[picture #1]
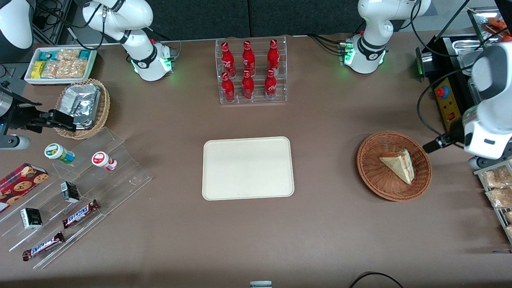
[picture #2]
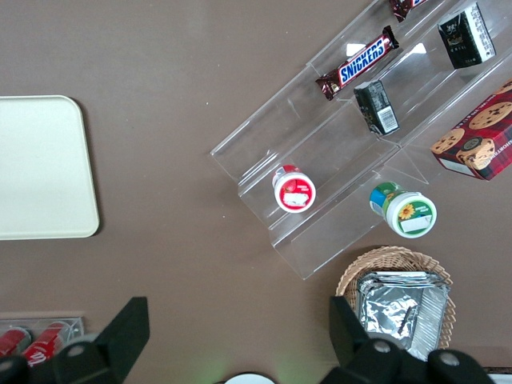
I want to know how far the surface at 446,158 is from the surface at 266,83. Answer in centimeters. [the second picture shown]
~30.4 cm
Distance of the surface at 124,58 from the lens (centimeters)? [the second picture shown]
~53.1 cm
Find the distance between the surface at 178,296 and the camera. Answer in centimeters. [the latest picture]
~64.9 cm
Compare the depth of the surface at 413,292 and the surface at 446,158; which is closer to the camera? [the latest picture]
the surface at 446,158
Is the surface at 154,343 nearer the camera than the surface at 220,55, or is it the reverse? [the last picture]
the surface at 220,55
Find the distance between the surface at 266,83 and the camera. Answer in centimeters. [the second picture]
~54.8 cm
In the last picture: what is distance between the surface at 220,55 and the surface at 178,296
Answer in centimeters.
~46.9 cm
